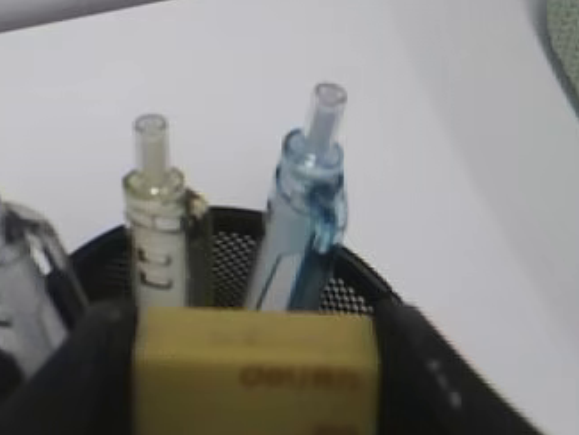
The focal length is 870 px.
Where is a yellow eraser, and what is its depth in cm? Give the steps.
Pixel: (255, 405)
Opposite edges: (135, 402), (377, 408)
Apparent size = √((377 − 135)² + (408 − 402)²) = 242 px
Real size ≈ 2.9 cm
Distance from the camera = focal length × real size ÷ apparent size = 870 × 2.9 ÷ 242 = 10.4 cm
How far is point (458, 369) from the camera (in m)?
0.10
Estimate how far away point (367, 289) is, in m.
0.16
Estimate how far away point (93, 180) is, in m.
0.27
